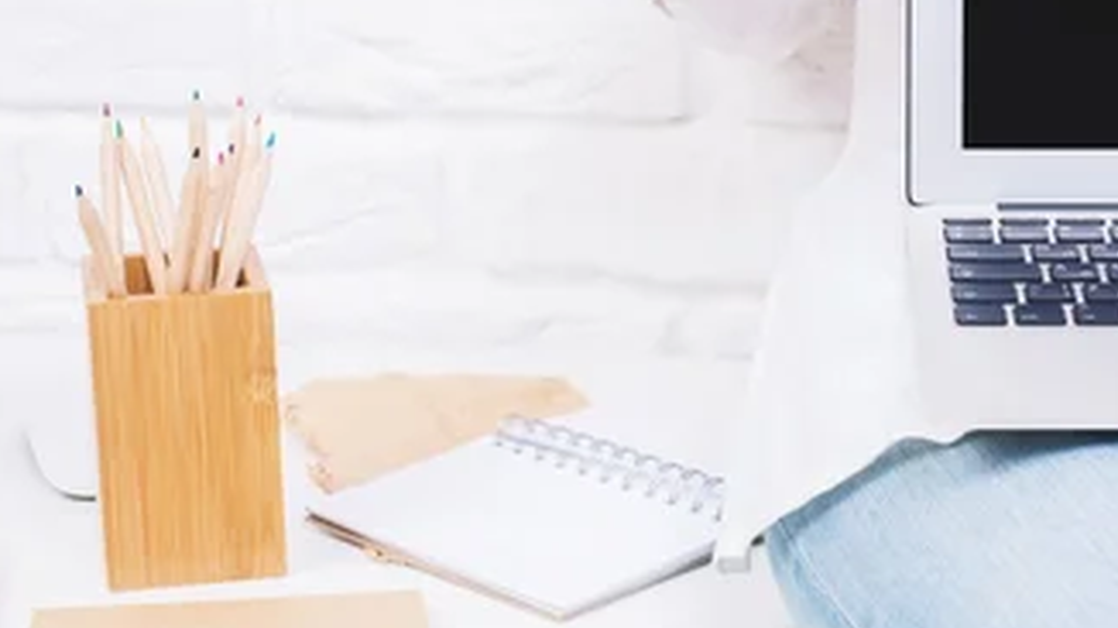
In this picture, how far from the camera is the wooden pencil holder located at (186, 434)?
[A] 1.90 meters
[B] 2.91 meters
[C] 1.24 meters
[C]
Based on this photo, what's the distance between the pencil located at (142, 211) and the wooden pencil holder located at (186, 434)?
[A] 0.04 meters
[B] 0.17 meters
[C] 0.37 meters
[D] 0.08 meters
[D]
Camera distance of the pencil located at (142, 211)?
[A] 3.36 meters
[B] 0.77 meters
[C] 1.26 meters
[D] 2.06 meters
[C]
